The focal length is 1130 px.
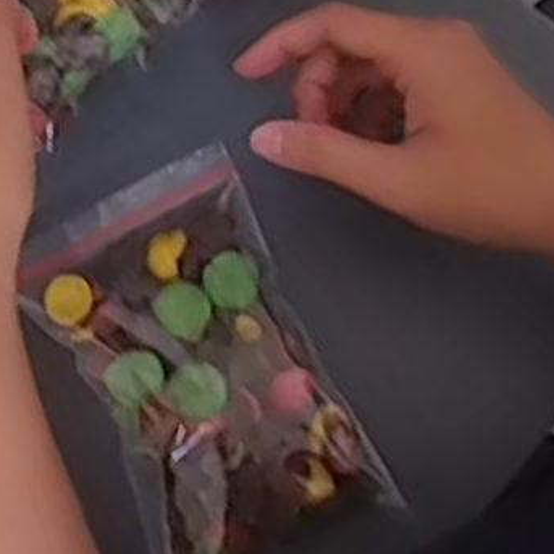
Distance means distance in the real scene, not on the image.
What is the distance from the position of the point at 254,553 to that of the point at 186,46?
0.625 ft

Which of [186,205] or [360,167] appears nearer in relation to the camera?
[360,167]

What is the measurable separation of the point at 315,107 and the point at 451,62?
5.3cm

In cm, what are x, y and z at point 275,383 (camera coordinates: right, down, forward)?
(-0.1, 3.8, 41.3)

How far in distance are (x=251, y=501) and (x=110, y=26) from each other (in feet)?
0.566

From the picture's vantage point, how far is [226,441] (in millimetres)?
406

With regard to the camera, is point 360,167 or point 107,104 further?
point 107,104

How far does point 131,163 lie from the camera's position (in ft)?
1.449

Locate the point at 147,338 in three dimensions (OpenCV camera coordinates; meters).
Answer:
(-0.046, 0.022, 0.404)

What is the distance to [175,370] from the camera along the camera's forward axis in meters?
0.403

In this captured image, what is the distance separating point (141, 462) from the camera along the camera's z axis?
0.408 meters

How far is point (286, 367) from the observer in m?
0.416

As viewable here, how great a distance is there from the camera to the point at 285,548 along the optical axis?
41.2 centimetres

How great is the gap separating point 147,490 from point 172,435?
0.91 inches

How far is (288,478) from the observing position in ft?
1.343

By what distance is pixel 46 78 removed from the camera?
1.212 feet

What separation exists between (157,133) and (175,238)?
4.9cm

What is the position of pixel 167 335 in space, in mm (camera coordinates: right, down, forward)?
(-39, 21, 408)

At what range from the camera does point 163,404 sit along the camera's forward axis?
40.2cm

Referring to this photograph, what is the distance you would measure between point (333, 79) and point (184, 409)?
128 mm
